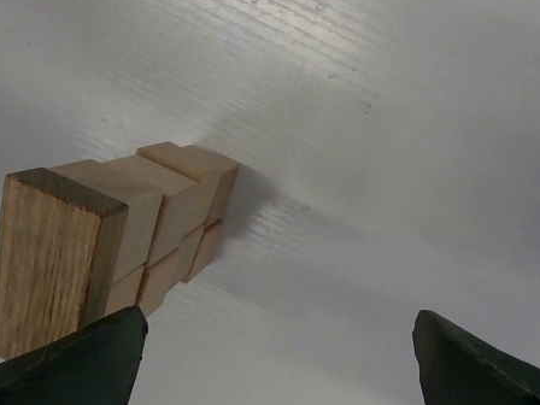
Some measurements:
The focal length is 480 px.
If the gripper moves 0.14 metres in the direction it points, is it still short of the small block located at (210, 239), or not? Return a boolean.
False

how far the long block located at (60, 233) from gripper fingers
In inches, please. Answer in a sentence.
The Euclidean distance from the gripper fingertips to the long block located at (60, 233) is 2.6 inches.

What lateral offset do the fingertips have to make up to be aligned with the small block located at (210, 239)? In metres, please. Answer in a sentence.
Measured left/right from the fingertips, the small block located at (210, 239) sits 0.039 metres to the left.

